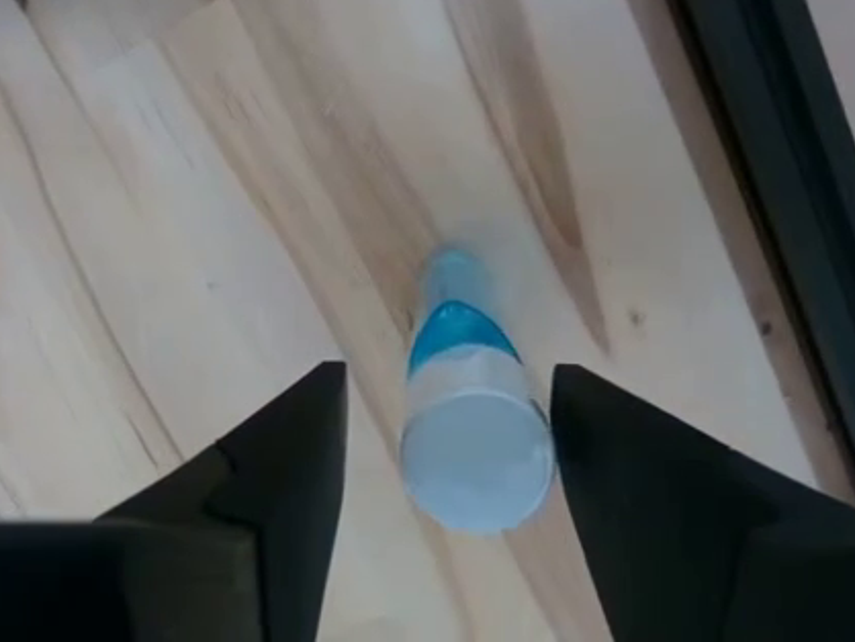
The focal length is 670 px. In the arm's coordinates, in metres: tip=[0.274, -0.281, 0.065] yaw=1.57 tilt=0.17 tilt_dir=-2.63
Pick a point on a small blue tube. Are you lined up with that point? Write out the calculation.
Small blue tube: pixel (463, 426)
Where the gripper would land: (451, 388)
Error right in the picture ≈ 0.002 m
Error up in the picture ≈ 0.000 m
Picture right, in the arm's axes = (cos(yaw), sin(yaw)) = (cos(1.57), sin(1.57)) = (0.001, 1.000)
Picture up, in the arm's axes = (-sin(yaw), cos(yaw)) = (-1.000, 0.001)
Move = error right * picture right + error up * picture up = 0.002 * (0.001, 1.000) + 0.000 * (-1.000, 0.001) = (0.000, 0.002) m
Goal = tip + move = (0.274, -0.281) + (0.000, 0.002) = (0.274, -0.279) m
Distance to move = sqrt(0.000^2 + 0.002^2) = 0.002 m
Lined up (within 0.02 m)? 0.002 < 0.02, so yes
